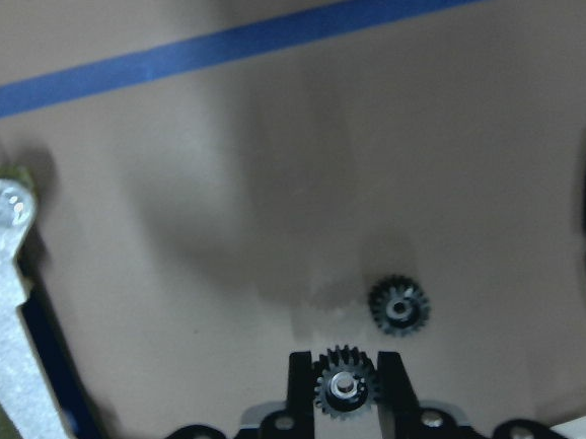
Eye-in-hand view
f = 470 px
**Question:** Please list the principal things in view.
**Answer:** Two gears, black gripper jaws, a blue stripe, a light-coloured surface, and a partly visible silver and dark object.

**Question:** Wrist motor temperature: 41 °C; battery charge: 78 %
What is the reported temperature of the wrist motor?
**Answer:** 41 °C.

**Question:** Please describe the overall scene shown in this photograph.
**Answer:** A black gripper holds a small metallic gear above a plain, light-coloured surface, and another dark gear lies nearby. A blue stripe crosses the upper part of the surface, and part of a silver and dark object is visible at the left edge. Soft shadows fall across the surface.

**Question:** How far into the scene is the surface at column 400, row 218, counting from the camera?
**Answer:** ~170 mm

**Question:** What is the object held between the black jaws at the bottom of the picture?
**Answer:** A small toothed gear.

